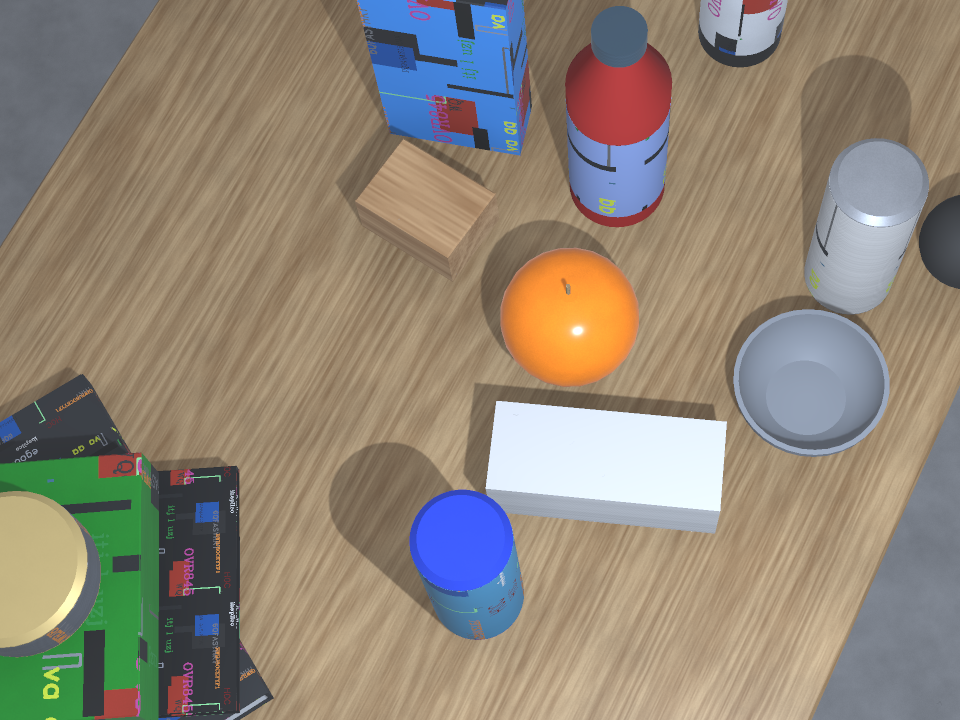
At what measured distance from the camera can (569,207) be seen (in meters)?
1.083

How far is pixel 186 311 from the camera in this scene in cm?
107.6

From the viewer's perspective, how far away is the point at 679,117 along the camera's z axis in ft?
3.609

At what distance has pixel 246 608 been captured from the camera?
100.8 cm

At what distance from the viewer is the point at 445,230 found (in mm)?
1041

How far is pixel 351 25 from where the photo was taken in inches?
44.88

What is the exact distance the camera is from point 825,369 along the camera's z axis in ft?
3.381

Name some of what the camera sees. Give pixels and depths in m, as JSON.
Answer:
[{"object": "block", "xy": [428, 209], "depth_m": 1.047}]

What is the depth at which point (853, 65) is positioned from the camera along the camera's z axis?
3.624 feet

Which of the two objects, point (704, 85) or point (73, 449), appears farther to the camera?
point (704, 85)

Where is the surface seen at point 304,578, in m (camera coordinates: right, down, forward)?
(-0.103, 0.128, 1.012)

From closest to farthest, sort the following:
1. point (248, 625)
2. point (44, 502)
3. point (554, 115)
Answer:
1. point (44, 502)
2. point (248, 625)
3. point (554, 115)

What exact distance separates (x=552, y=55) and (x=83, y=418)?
37.8 centimetres

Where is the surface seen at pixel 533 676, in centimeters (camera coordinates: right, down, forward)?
(3.0, 18.0, 98.3)

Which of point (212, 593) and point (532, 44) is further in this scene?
point (532, 44)

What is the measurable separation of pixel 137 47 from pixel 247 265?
7.05 inches

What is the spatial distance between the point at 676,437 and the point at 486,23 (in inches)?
10.01

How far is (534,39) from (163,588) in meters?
0.426
